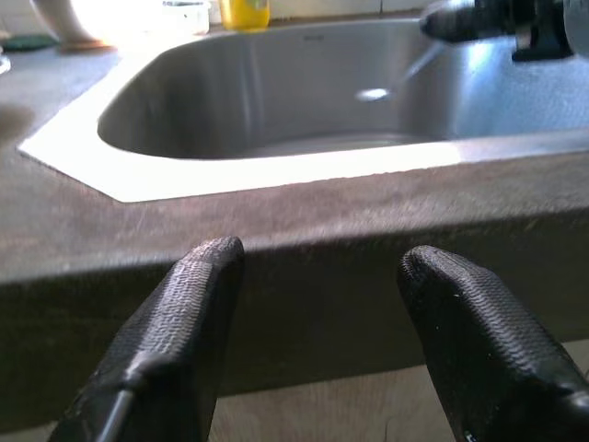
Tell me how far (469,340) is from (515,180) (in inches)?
3.72

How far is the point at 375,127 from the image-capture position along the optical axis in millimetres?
620

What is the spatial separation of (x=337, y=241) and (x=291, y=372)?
0.232ft

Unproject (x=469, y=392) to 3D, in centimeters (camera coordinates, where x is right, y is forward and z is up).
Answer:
(3.0, 6.8, -3.1)

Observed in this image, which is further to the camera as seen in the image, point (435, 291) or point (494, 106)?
point (494, 106)

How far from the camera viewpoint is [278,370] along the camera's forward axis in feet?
0.509

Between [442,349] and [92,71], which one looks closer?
[442,349]

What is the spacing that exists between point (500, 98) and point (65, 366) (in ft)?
1.741

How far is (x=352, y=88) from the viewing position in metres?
0.591

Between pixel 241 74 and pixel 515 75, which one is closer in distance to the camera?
pixel 515 75

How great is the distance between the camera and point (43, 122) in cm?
23.3

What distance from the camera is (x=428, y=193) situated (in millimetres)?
135

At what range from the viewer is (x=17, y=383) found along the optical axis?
136 millimetres

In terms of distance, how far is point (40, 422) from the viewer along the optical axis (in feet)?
0.505

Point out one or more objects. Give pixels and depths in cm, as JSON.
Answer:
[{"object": "counter", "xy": [277, 231], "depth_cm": 12.0}]

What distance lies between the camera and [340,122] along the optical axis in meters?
0.616

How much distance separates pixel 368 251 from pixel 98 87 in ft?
0.945

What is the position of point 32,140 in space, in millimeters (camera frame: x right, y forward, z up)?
(-146, 202, 43)
